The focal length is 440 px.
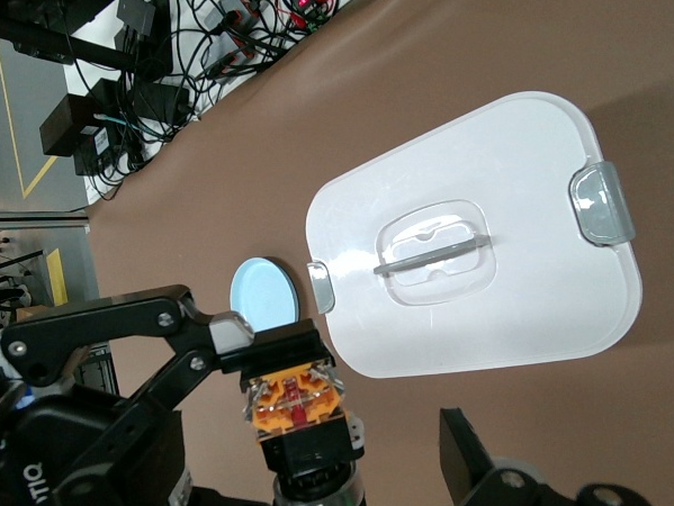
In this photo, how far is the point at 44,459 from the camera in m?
0.12

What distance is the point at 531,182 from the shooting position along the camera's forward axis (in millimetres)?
373

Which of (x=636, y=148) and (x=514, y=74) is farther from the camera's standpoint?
(x=514, y=74)

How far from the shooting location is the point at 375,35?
2.097ft

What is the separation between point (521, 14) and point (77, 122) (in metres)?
1.04

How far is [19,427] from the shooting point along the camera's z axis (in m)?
0.12

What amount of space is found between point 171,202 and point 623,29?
906 mm

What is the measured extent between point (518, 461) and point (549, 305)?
0.29 m

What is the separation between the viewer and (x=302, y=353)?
12.7cm

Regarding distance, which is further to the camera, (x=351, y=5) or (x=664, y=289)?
(x=351, y=5)

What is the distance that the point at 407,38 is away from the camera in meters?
0.61

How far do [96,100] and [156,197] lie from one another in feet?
1.01

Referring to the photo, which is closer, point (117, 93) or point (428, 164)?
point (428, 164)

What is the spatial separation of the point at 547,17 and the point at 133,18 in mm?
893

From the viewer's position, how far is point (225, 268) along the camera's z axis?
0.91 metres

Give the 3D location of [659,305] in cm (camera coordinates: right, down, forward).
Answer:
(33.6, 5.5, 44.6)

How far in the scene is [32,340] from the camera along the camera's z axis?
0.406ft

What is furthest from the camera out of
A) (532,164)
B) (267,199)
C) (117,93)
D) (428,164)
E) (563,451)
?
(117,93)

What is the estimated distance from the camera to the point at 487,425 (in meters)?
0.57

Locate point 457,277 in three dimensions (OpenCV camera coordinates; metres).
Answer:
(0.117, 0.024, 0.424)

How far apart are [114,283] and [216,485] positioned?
0.64 m

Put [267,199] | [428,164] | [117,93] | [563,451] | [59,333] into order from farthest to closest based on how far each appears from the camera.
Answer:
[117,93] → [267,199] → [563,451] → [428,164] → [59,333]

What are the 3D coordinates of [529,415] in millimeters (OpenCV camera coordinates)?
(241, 204, 537)
